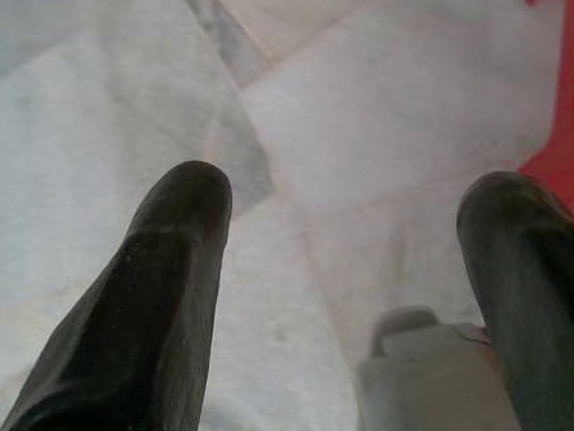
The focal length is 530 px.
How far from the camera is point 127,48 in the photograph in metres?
0.663

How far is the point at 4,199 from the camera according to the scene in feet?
2.073

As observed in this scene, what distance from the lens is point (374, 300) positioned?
1.847ft

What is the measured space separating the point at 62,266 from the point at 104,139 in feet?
0.504

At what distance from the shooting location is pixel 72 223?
0.617m

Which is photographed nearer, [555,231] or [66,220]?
[555,231]

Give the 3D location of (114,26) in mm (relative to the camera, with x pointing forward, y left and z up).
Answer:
(677, 222, 244)

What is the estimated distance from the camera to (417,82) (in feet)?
2.014

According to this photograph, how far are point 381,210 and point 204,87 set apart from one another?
25.8 cm

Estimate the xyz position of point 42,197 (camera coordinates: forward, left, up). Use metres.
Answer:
(0.627, 0.284, 0.021)

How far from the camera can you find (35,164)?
63.8 centimetres

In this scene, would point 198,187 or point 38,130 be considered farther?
point 38,130

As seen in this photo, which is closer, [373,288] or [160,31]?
[373,288]

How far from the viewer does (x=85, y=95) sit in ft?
2.144

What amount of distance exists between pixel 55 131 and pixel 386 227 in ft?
1.346

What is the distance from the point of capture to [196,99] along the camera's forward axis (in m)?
0.634

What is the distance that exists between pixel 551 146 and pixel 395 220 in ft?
0.578
